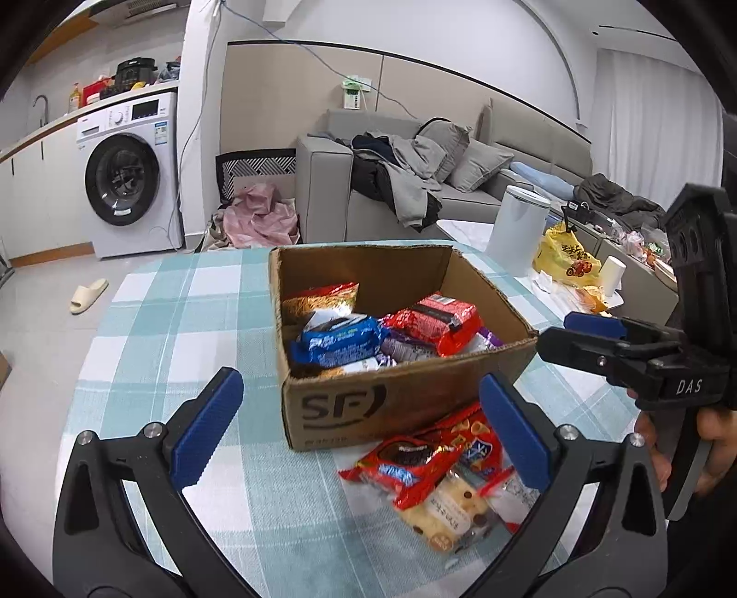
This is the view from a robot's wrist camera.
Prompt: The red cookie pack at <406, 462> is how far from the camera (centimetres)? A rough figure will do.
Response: 20

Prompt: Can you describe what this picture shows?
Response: A gripper with blue pads is held over a checked tablecloth with a box of wrapped snacks and a few loose packets, in a room with a grey sofa and a washing machine behind.

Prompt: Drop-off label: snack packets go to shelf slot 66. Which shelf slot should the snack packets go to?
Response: The snack packets should go to shelf slot 66.

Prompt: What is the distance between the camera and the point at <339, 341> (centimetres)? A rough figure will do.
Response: 24

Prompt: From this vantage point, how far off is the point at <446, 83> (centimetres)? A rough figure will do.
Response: 219

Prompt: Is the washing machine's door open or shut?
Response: The washing machine's door is shut.

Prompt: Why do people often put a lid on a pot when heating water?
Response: A lid keeps the heat in, so the water boils faster.

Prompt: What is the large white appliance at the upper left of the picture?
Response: It is a front-loading washing machine.

